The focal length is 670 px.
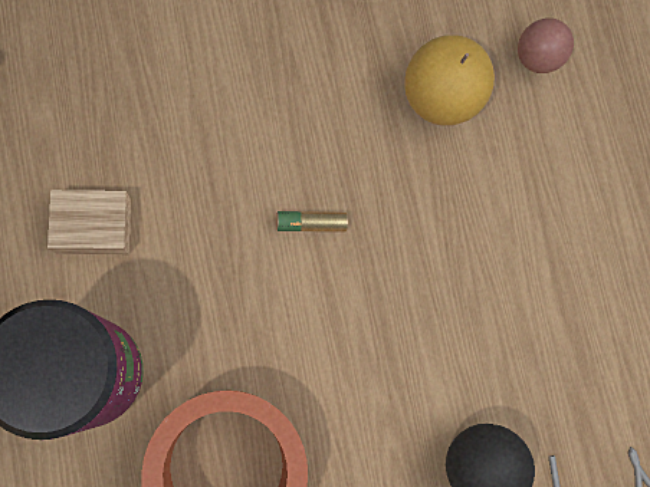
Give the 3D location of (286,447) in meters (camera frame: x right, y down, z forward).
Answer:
(-0.024, 0.127, 0.410)

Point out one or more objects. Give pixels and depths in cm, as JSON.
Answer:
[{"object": "can", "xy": [55, 371], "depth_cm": 34.3}, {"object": "battery", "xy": [311, 221], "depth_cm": 47.8}, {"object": "block", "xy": [89, 221], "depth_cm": 45.0}]

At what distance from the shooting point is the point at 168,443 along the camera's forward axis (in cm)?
40.1

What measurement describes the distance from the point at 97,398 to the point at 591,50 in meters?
0.455

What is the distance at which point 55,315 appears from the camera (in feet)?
1.146

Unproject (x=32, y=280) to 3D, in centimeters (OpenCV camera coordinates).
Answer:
(-20.4, 2.6, 45.7)

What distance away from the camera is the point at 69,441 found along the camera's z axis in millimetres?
438

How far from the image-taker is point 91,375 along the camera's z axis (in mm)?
345

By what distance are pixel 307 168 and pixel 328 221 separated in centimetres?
4.8

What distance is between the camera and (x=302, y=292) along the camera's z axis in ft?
1.576

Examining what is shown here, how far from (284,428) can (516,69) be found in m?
0.331

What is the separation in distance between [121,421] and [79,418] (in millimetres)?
110

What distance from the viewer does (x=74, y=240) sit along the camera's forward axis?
446 millimetres

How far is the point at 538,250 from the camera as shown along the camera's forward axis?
1.673ft

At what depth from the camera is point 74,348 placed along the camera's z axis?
347mm
